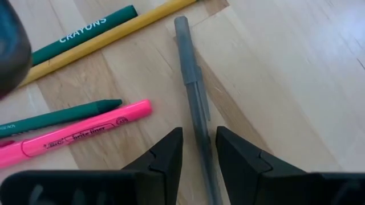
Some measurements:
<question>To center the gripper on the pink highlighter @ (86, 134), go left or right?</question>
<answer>Left.</answer>
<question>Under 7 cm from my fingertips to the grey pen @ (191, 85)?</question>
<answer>Yes.</answer>
